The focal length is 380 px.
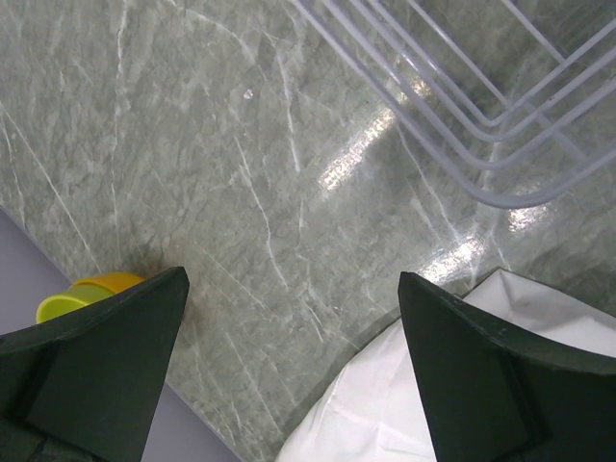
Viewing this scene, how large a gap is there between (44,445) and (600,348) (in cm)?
23.5

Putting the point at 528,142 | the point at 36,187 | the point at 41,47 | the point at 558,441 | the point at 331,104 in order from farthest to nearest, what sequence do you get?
the point at 36,187
the point at 41,47
the point at 331,104
the point at 528,142
the point at 558,441

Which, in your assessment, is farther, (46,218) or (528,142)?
(46,218)

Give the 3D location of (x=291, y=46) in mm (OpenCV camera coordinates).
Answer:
(-10, -125, 250)

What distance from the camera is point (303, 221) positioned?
0.295 m

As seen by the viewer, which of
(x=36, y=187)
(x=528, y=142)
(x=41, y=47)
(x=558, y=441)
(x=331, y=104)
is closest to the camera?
(x=558, y=441)

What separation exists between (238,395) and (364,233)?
24.1 centimetres

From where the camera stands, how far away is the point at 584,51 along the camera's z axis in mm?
191

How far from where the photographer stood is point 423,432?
26.9 cm

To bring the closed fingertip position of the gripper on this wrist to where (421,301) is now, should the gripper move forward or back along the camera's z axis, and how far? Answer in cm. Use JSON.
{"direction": "back", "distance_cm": 2.9}

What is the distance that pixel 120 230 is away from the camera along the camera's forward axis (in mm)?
379

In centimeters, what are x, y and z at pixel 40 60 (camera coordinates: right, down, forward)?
(-24.2, -15.8, 34.0)

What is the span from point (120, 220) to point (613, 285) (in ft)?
1.322

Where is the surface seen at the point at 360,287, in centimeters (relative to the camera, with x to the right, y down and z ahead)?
(4.2, 4.2, 29.6)

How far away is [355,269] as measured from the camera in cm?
29.2

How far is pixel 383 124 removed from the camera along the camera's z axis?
246 mm

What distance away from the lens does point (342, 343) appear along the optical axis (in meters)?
0.323

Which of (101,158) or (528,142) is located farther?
(101,158)

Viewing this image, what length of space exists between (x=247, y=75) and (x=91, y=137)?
7.04 inches

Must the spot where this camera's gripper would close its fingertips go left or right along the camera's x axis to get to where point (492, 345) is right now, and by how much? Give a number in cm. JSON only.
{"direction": "right", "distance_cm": 4.4}

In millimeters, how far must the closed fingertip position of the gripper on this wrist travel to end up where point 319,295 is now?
169

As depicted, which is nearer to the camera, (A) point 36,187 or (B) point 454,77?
(B) point 454,77

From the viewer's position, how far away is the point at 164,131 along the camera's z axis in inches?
12.41

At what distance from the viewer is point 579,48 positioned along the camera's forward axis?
0.627 ft

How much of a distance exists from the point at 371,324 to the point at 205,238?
0.163 metres

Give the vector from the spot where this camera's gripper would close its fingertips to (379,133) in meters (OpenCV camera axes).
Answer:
(0.054, -0.084, 0.100)

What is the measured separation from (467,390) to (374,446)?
263 mm
